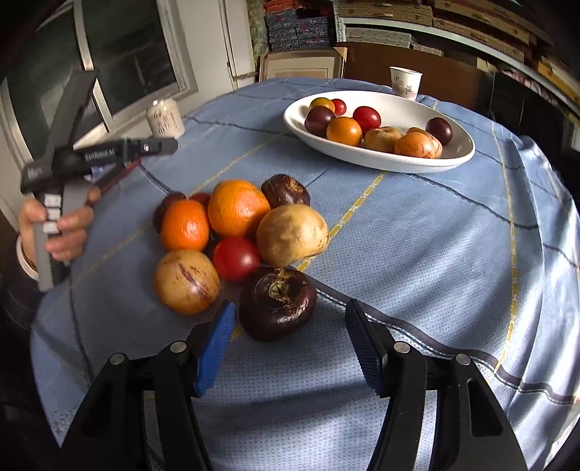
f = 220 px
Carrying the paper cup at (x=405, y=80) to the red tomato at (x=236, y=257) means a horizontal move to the left in the frame.
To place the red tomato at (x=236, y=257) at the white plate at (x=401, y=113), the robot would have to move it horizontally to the right in the image.
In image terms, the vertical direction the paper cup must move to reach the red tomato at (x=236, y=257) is down.
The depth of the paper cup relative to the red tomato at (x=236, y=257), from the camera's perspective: farther.
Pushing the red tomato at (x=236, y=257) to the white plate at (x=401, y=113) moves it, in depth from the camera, farther
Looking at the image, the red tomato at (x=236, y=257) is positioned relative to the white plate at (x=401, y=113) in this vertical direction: down.
